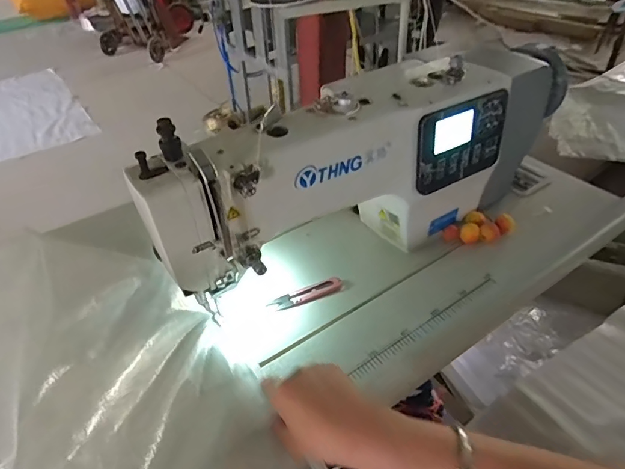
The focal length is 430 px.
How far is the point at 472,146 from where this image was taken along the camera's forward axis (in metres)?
0.537

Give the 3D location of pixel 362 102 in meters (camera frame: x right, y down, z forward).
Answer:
(0.056, -0.150, 0.490)

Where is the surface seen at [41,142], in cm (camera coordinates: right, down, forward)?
(-143.0, -48.4, 228.2)

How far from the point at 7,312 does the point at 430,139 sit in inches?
18.63

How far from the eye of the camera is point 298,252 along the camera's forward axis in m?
0.631

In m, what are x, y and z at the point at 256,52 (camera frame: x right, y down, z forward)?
(-0.234, -0.766, 1.815)

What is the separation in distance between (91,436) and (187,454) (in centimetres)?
8.5

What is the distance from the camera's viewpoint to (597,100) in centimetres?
153.0

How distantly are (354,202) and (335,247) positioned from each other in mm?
96

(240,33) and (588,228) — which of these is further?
(240,33)

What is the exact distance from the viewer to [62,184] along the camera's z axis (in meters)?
2.284

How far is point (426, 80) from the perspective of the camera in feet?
1.706

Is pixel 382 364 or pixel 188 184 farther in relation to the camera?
pixel 382 364

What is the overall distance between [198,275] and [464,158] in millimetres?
350

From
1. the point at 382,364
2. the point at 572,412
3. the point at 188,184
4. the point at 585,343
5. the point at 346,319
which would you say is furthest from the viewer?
the point at 585,343

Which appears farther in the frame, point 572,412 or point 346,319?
point 572,412

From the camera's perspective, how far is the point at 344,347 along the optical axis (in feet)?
1.684

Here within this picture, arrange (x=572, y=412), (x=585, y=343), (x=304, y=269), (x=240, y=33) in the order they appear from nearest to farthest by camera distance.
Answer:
1. (x=304, y=269)
2. (x=572, y=412)
3. (x=585, y=343)
4. (x=240, y=33)

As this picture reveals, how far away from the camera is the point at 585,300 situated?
3.609ft

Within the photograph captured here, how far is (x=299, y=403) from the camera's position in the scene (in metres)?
0.385

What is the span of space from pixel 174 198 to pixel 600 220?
696 millimetres

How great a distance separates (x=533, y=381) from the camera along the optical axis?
30.64 inches

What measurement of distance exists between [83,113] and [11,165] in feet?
1.523
